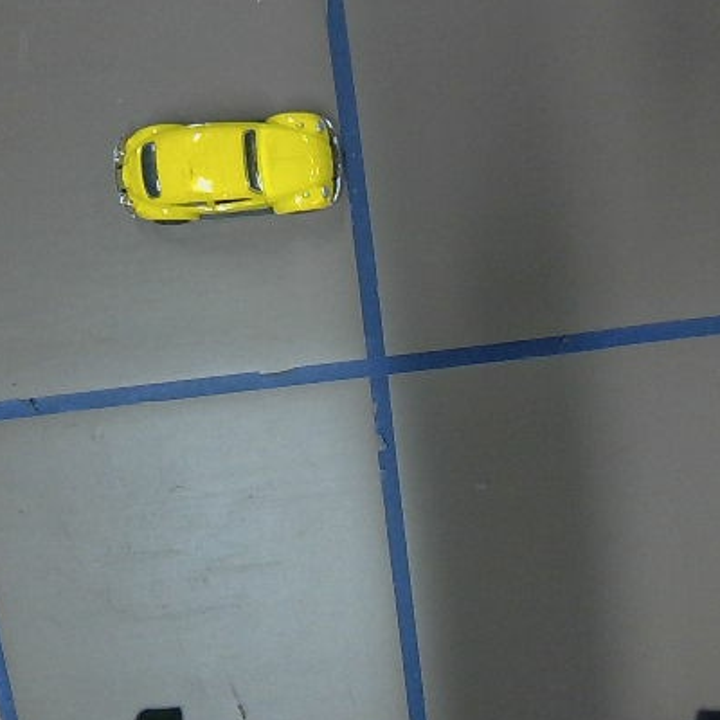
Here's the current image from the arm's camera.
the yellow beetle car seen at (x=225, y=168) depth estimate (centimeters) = 40.8
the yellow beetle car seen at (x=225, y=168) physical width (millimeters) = 43
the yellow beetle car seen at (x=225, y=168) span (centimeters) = 11.1
